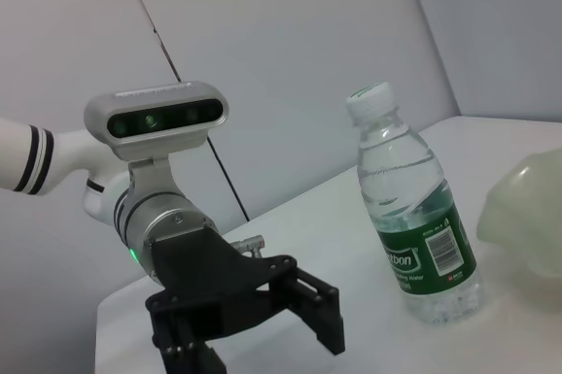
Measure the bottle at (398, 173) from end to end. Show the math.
Physical size ≈ 17.9 cm
Endpoints: (364, 88), (456, 318)
Size in pixels = √((456 - 364)² + (318 - 88)²) = 248 px
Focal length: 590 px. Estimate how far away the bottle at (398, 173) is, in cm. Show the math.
Depth = focal length × physical size / size in pixels = 590 × 17.9 / 248 = 42.6 cm
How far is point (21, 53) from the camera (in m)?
0.733
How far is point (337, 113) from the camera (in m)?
0.874
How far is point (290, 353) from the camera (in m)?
0.487
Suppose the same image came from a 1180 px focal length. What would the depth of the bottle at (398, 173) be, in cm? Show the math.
Depth = focal length × physical size / size in pixels = 1180 × 17.9 / 248 = 85.2 cm
